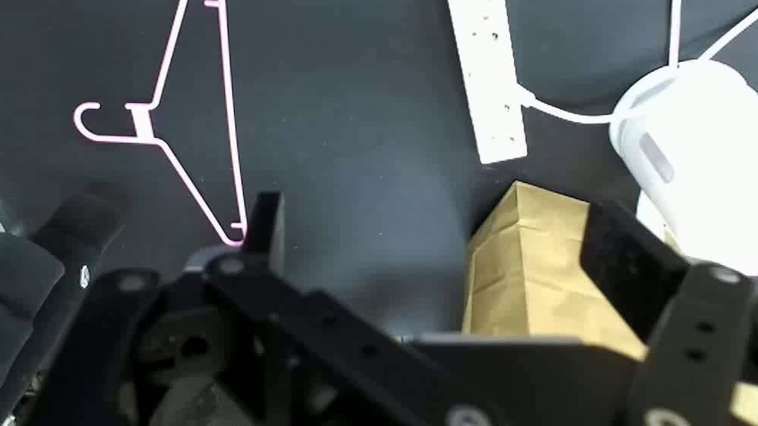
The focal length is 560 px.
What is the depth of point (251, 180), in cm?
72.0
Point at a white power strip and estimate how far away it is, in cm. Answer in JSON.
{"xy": [480, 22], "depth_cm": 55.0}
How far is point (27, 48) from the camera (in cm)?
64.1
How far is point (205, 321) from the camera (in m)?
0.112
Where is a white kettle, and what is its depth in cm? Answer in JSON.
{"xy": [709, 183], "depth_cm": 47.9}
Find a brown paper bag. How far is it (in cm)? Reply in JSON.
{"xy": [525, 259], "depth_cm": 58.4}
